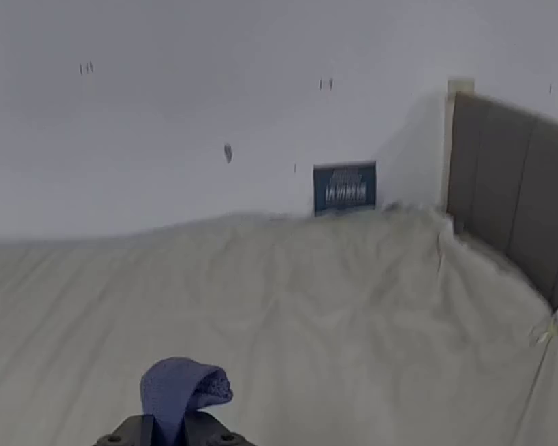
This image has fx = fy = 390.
> closer one? the point at (126, 338) / the point at (193, 73)
A) the point at (193, 73) B) the point at (126, 338)
B
> Please tell me the depth of the point at (383, 44) as seen from the camera.
A) 429 millimetres B) 290 millimetres C) 635 millimetres D) 939 millimetres
D
> Is the separation between the point at (505, 208) and the camera under 300 millimetres?
A) Yes B) No
B
> how about the point at (253, 178), is it farther than 600 millimetres from the camera
A) Yes B) No
A
> Is the point at (266, 206) more than 2200 millimetres from where the picture was taken?
A) Yes B) No
B
> Could you tell me how far apart the point at (171, 179) and the point at (383, 44) really are?
A) 376 millimetres B) 1225 millimetres C) 679 millimetres D) 208 millimetres
C
> distance from camera to the point at (171, 179)?
A) 469 millimetres B) 1526 millimetres C) 1030 millimetres D) 695 millimetres
C
